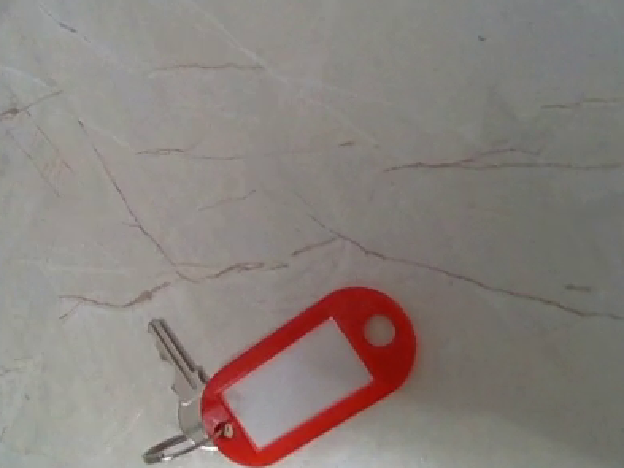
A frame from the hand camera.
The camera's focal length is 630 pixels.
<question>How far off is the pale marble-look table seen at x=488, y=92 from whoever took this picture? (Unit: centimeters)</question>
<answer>11.1 cm</answer>
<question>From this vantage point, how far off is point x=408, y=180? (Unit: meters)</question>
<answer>0.116 m</answer>
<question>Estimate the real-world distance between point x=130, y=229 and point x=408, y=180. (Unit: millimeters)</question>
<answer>61 mm</answer>
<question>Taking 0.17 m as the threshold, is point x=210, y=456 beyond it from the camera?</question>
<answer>No</answer>
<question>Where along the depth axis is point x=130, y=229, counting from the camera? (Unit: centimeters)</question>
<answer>13.5 cm</answer>
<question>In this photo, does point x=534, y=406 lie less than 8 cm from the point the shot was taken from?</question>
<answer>No</answer>
